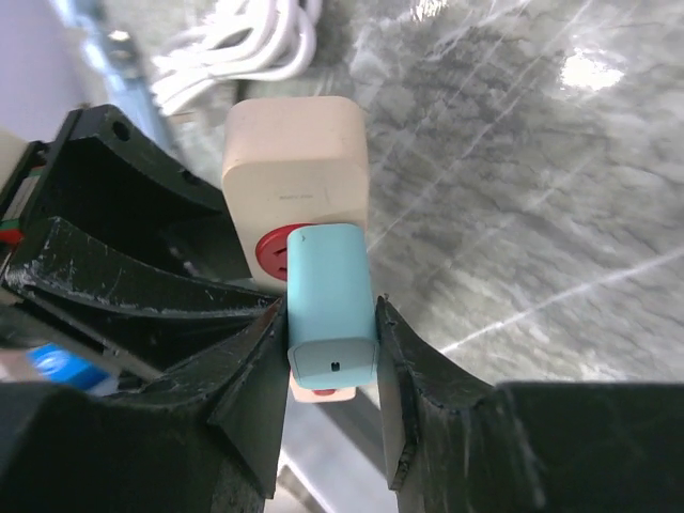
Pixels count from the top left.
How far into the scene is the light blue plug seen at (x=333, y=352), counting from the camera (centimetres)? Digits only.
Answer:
13.0
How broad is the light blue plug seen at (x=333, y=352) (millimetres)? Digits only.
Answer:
27
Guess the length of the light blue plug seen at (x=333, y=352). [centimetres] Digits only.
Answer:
5.7
